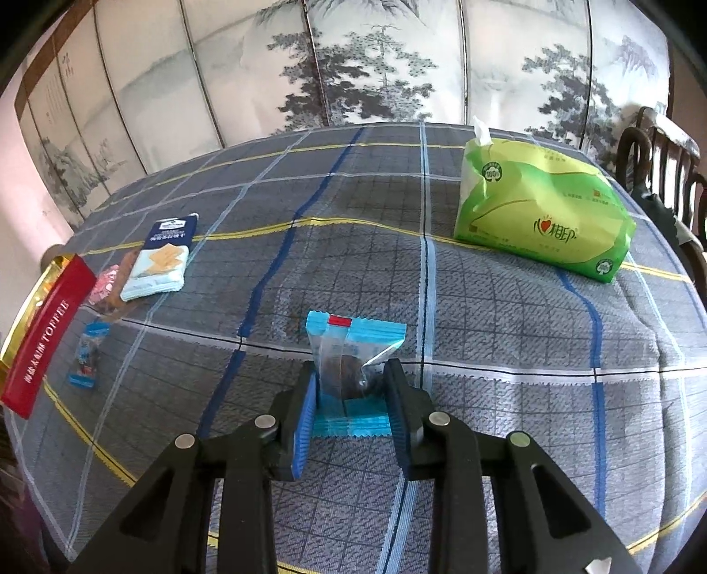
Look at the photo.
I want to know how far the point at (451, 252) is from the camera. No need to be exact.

6 in

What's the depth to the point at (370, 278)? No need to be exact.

6 in

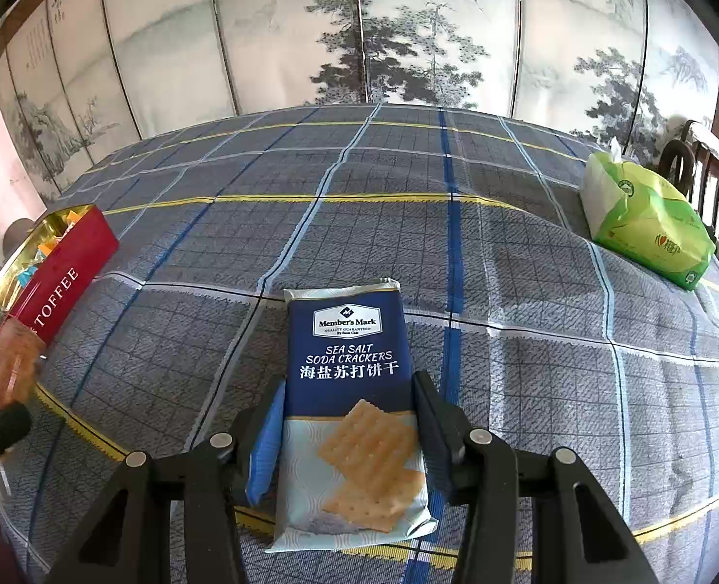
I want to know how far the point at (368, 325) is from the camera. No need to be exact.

5 in

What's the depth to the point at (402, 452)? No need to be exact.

4 in

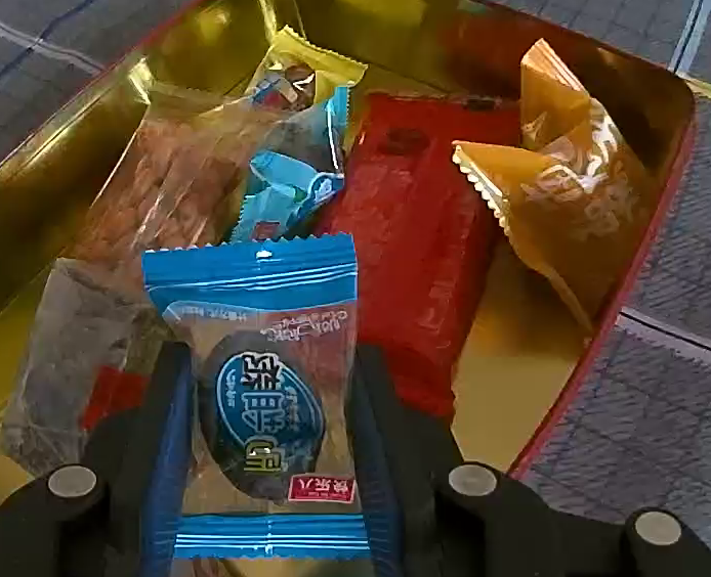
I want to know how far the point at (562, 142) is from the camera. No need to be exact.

6 in

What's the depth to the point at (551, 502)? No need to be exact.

6 in

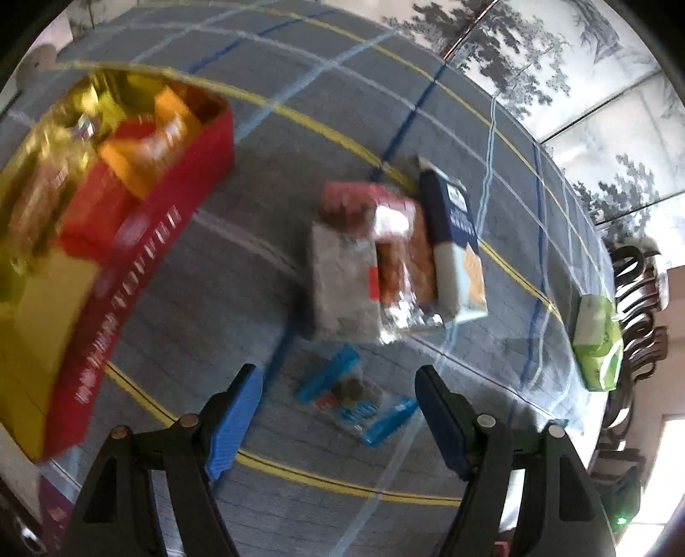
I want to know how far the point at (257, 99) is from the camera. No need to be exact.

6 in

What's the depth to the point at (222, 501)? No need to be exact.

4 in

